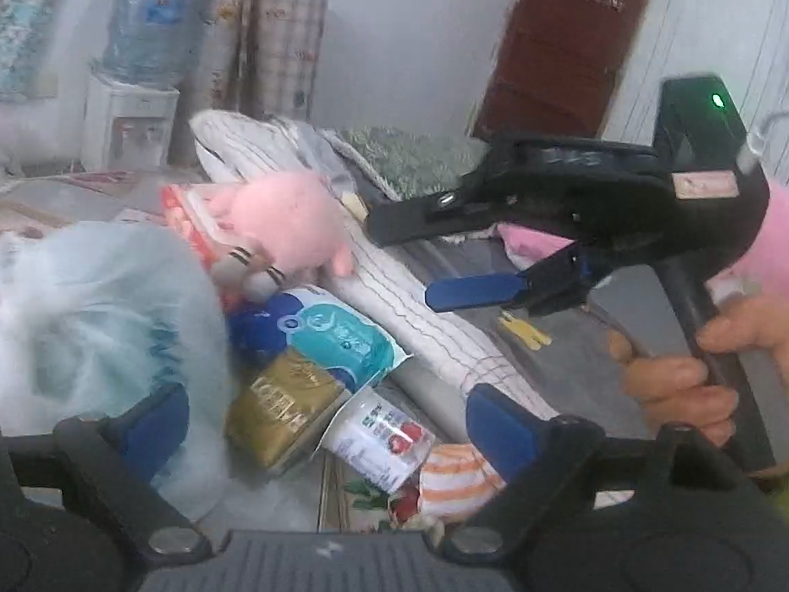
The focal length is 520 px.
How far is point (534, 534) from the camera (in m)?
0.06
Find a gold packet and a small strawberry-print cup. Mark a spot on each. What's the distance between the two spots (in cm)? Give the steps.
Gold packet: pixel (288, 407), depth ≈ 32.9 cm
Small strawberry-print cup: pixel (377, 435), depth ≈ 32.8 cm
Offset across the image ≈ 6.2 cm
Depth offset = 32.9 - 32.8 = 0.1 cm
Distance = √(offset across the image² + depth offset²) = √(6.2² + 0.1²) = 6.2 cm
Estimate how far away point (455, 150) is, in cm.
80.8
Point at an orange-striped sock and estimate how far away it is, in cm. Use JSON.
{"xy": [460, 473], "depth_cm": 30.0}
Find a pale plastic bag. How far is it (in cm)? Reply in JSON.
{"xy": [61, 332], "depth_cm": 23.1}
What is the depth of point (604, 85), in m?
2.14
